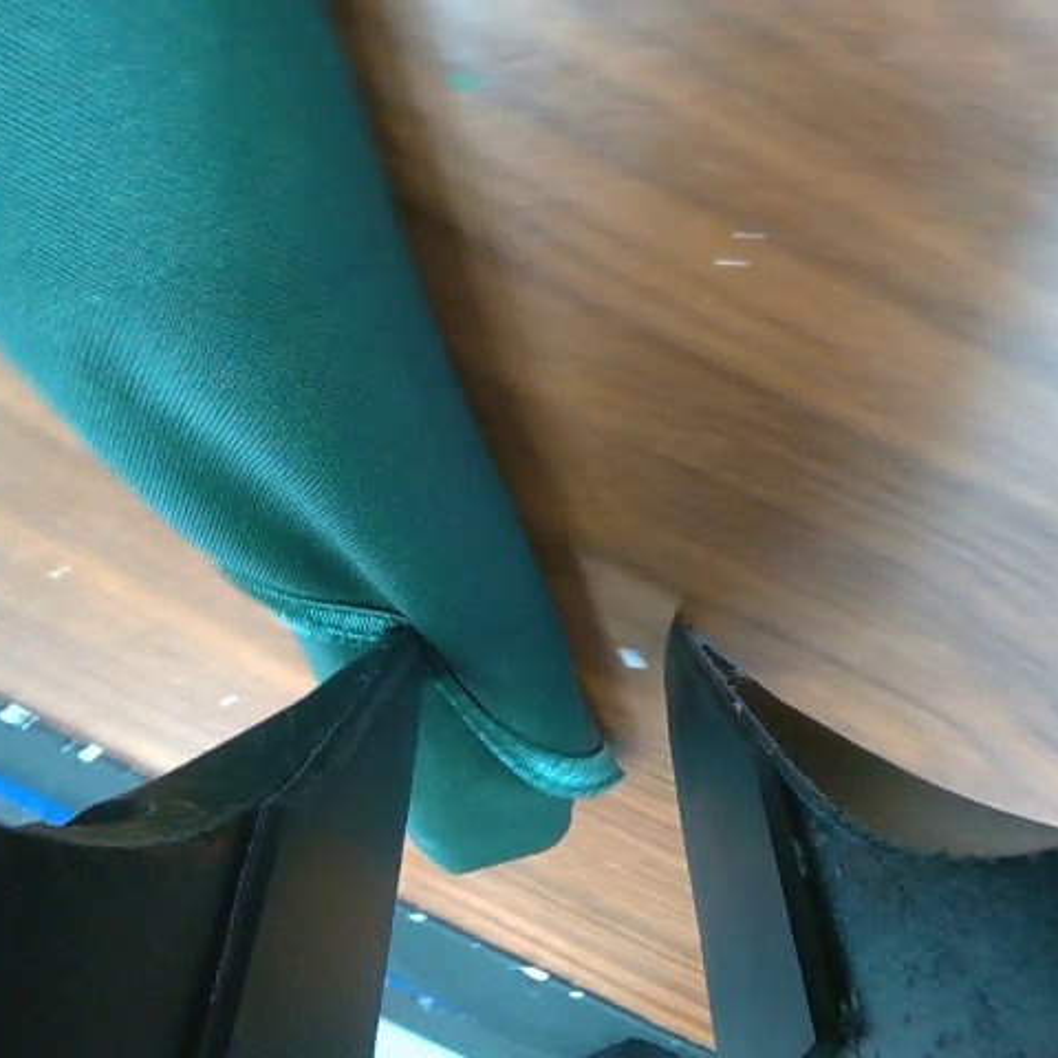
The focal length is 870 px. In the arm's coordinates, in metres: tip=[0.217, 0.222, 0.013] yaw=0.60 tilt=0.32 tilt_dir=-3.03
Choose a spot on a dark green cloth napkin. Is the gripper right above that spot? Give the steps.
Dark green cloth napkin: pixel (139, 181)
Where the gripper would land: (542, 647)
Error right in the image ≈ -0.039 m
Error up in the image ≈ 0.081 m
Image right, in the arm's axes = (cos(yaw), sin(yaw)) = (cos(0.60), sin(0.60)) = (0.825, 0.565)
Image up, in the arm's axes = (-sin(yaw), cos(yaw)) = (-0.565, 0.825)
Move = error right * image right + error up * image up = -0.039 * (0.825, 0.565) + 0.081 * (-0.565, 0.825) = (-0.078, 0.045) m
Goal = tip + move = (0.217, 0.222) + (-0.078, 0.045) = (0.139, 0.267) m
Length of the move = sqrt((-0.078)^2 + 0.045^2) = 0.090 m
Lined up (within 0.02 m)? 0.090 >= 0.02, so no
